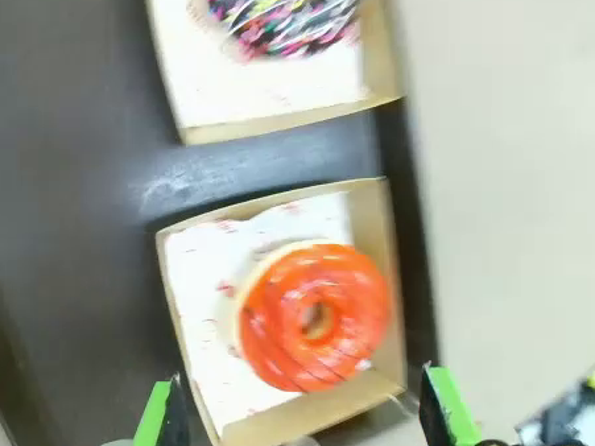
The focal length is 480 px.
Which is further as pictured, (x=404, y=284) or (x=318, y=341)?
(x=404, y=284)

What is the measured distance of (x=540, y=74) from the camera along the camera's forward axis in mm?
367

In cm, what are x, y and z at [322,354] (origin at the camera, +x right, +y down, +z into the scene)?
(1.4, 7.6, 26.9)

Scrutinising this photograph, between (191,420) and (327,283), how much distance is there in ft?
0.416

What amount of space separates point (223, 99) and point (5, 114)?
0.409 ft

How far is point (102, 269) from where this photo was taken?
0.255 meters

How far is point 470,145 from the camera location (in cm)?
34.5

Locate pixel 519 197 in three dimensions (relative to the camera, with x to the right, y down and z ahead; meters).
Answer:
(0.186, -0.023, 0.372)

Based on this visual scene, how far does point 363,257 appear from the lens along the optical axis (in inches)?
10.90

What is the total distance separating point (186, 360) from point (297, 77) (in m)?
0.182

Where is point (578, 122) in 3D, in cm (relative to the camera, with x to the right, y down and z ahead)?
(26.6, -9.9, 39.4)

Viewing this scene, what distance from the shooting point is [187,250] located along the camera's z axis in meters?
0.264

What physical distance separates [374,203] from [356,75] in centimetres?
8.2

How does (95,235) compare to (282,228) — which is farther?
(282,228)

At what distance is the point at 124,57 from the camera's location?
246mm

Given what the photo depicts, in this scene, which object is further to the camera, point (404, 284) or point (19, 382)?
point (404, 284)

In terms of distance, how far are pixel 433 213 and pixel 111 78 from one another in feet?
0.772

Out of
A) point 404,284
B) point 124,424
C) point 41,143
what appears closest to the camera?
point 41,143

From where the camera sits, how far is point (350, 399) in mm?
299

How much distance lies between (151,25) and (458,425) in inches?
9.78

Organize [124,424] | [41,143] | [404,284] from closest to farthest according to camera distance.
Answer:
[41,143] < [124,424] < [404,284]

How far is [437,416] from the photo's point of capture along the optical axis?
0.116 m

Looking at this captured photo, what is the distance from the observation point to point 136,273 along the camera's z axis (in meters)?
0.263
